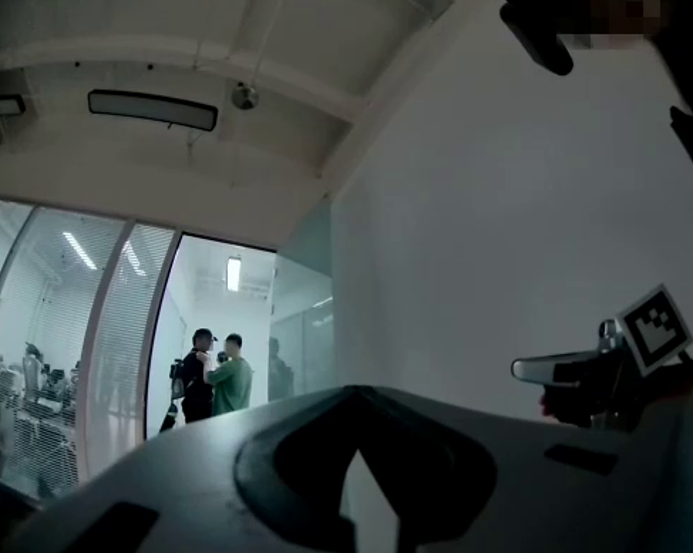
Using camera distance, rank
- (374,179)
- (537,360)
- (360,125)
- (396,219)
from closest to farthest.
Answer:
(537,360) < (396,219) < (374,179) < (360,125)

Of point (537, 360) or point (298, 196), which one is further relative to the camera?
point (298, 196)

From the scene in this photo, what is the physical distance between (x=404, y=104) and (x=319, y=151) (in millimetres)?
1795

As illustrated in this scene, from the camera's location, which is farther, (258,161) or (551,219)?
(258,161)

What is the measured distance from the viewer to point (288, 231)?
2140mm

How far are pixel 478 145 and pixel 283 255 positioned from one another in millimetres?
1572

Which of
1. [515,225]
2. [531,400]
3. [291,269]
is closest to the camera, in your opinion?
[531,400]

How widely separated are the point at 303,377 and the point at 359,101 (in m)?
2.616

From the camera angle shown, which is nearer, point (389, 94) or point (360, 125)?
point (389, 94)

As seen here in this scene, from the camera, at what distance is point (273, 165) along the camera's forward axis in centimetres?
245.2

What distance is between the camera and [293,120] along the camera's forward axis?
2165 mm

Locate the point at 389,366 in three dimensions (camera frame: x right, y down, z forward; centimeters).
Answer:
(16.9, 36.3, 81.1)

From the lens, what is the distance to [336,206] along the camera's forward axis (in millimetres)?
1592

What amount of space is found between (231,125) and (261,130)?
0.364 meters

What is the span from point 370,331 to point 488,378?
0.552 metres

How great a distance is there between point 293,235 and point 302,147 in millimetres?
1558

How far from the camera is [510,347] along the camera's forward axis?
448 millimetres

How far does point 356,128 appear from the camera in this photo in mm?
2041

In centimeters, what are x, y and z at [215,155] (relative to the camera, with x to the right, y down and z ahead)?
(-150.3, -137.8, 208.1)

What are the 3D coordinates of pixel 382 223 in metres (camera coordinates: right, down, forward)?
(0.177, -0.266, 1.048)

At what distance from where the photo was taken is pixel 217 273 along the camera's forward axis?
4.556 m

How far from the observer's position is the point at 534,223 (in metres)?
0.444

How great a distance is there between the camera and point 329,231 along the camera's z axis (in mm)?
1246
